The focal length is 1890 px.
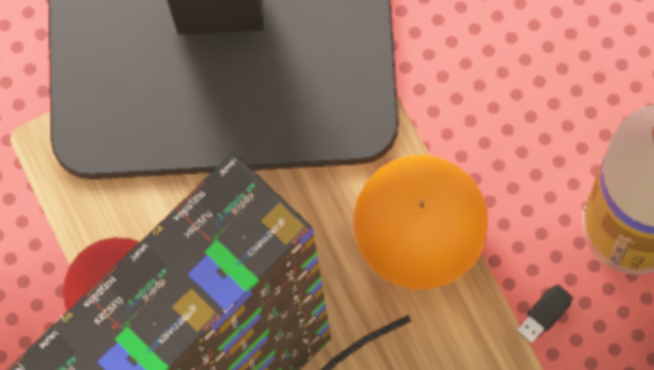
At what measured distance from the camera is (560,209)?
118.7cm

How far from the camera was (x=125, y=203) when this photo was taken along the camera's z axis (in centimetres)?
119.7

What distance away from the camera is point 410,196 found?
3.656 feet

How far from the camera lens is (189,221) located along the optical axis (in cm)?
89.5

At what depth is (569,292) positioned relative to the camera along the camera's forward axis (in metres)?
1.17

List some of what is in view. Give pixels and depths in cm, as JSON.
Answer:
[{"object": "bottle", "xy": [653, 185], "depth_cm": 102.1}]
